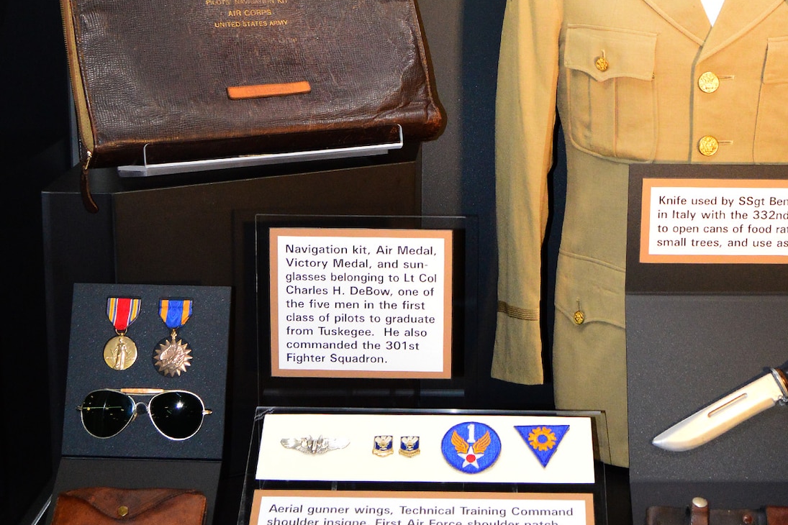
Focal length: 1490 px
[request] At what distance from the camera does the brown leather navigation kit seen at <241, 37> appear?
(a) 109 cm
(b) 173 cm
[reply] b
